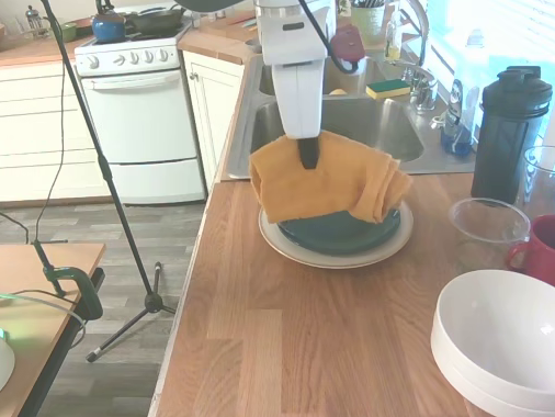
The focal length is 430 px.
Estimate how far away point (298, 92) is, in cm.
43.2
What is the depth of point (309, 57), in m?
0.419
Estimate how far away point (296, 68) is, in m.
0.430
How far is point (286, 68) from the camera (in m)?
0.433
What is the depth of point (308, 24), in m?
0.433
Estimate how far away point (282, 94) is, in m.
0.436
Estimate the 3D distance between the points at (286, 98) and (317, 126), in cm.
4.5
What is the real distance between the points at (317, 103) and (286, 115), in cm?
3.4
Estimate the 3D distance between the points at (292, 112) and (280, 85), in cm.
3.1
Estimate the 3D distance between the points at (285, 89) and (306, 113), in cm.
3.3
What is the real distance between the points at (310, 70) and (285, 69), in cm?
2.5
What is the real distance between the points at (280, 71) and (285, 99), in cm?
2.8
